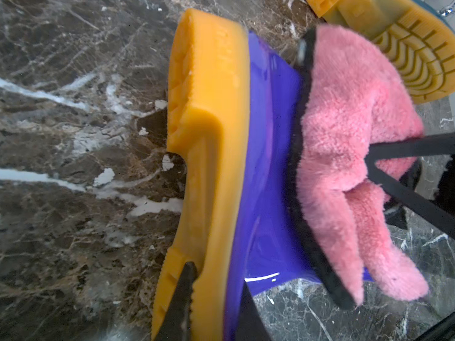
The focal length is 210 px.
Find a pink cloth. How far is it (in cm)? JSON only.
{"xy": [361, 111], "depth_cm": 12.7}
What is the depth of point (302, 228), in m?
0.129
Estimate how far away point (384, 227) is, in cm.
12.9
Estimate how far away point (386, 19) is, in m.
0.229
